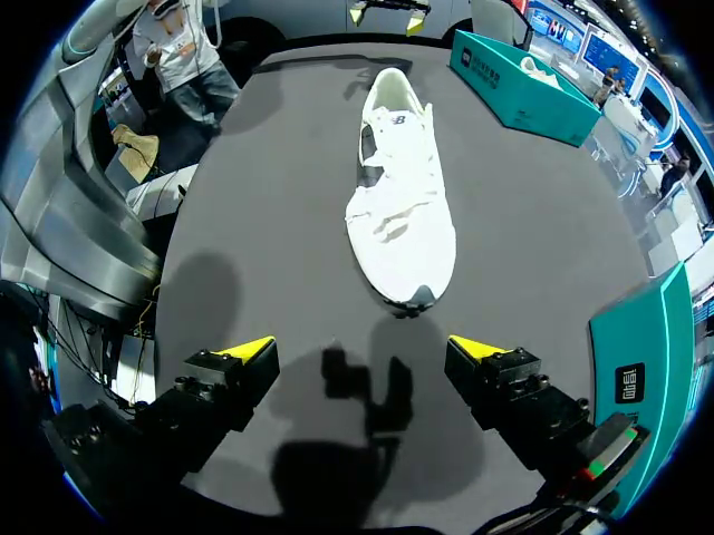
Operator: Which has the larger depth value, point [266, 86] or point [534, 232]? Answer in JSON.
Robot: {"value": "point [266, 86]"}
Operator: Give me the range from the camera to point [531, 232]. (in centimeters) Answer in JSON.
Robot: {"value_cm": 27.3}
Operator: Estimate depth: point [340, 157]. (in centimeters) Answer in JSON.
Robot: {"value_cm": 32.9}
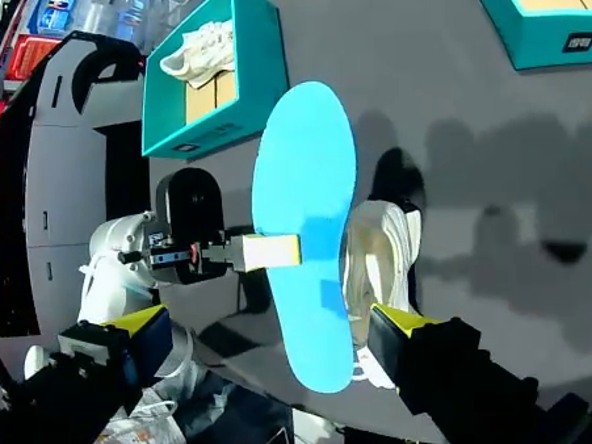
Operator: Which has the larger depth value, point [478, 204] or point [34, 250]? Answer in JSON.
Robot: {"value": "point [34, 250]"}
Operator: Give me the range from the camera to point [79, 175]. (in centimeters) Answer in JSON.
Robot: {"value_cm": 188.2}
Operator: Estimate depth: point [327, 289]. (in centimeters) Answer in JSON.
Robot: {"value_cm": 19.5}
